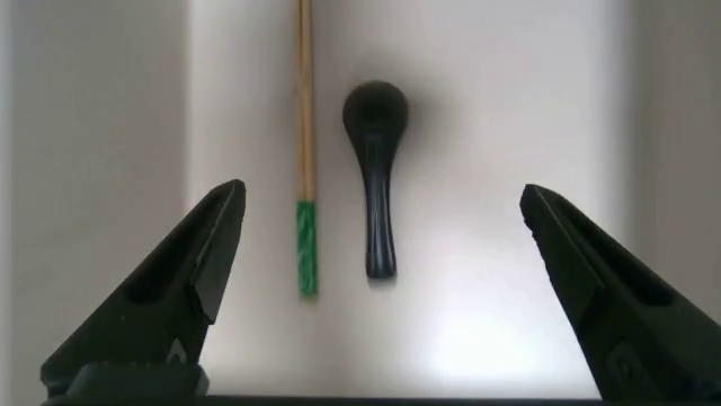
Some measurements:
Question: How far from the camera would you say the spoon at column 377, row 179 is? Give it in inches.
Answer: about 10.4 inches

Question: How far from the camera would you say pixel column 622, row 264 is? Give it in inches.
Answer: about 3.4 inches

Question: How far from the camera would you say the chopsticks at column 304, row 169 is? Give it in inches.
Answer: about 10.9 inches

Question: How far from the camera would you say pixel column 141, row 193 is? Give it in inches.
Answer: about 9.2 inches

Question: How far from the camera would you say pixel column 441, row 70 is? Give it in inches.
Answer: about 10.7 inches

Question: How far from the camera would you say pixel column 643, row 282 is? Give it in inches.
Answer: about 3.2 inches

